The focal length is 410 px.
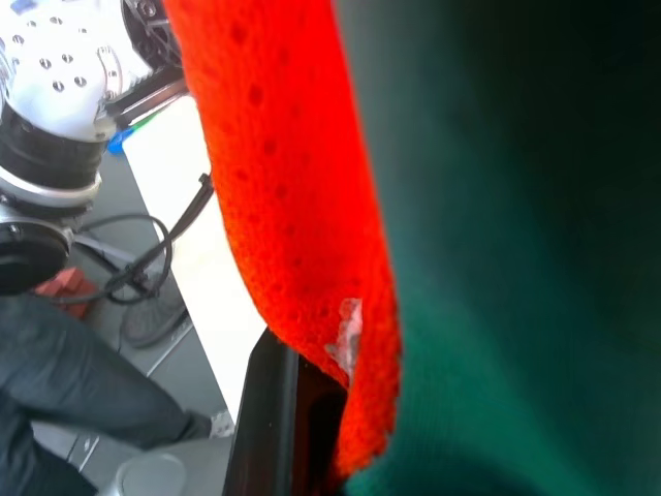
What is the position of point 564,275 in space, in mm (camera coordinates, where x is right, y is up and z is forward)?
(30, -4, 51)

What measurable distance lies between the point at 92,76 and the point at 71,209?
82 mm

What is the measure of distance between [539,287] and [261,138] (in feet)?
0.132

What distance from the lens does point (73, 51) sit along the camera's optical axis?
0.193 m

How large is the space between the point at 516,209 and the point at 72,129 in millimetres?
223

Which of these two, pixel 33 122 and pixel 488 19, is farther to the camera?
pixel 33 122

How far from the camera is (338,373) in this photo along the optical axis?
0.062 m

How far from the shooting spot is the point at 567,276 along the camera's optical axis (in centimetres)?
5.1

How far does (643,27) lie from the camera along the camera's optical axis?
4.9 centimetres

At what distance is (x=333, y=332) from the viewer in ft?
0.200

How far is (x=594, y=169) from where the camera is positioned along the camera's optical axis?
0.049 meters

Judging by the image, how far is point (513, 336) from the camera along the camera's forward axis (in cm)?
5.2

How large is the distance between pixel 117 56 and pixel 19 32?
0.150 ft

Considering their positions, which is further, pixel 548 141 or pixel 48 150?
pixel 48 150

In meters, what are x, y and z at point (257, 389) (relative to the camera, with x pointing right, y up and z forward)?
(-0.010, -0.021, 0.062)

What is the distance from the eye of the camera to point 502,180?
50 mm

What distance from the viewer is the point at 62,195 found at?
0.228 m

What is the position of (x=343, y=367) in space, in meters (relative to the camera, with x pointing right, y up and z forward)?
(0.003, -0.018, 0.061)

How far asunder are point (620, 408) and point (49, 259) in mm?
284
